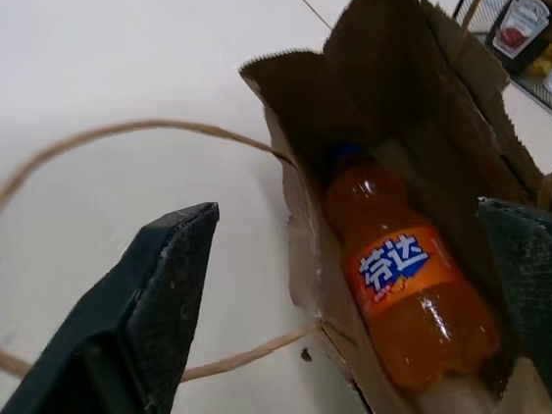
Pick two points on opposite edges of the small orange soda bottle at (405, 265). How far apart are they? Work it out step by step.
Real size ≈ 12.5 cm
Opposite edges: (363, 162), (449, 372)
Apparent size = sqrt((449 - 363)^2 + (372 - 162)^2) = 227 px
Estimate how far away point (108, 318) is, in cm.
5.8
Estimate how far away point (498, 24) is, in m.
0.515
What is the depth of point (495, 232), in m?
0.094
